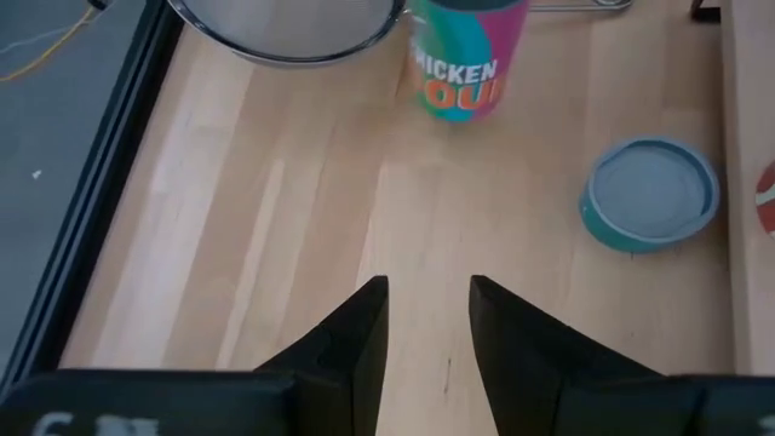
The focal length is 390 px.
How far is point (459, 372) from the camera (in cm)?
24.5
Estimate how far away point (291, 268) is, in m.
0.29
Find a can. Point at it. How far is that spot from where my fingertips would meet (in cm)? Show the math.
Where the fingertips would meet: at (427, 291), depth ≈ 11.0 cm
Can: at (466, 30), depth ≈ 19.0 cm
Forward = object depth − fingertip depth = 19.0 − 11.0 = 8.0 cm
Right of the fingertips ≈ 2.7 cm
Down from the fingertips ≈ -11.3 cm
Distance = √(forward² + right² + down²) = √(8.0² + 2.7² + (-11.3)²) = 14.1 cm
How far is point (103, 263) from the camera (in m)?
0.34
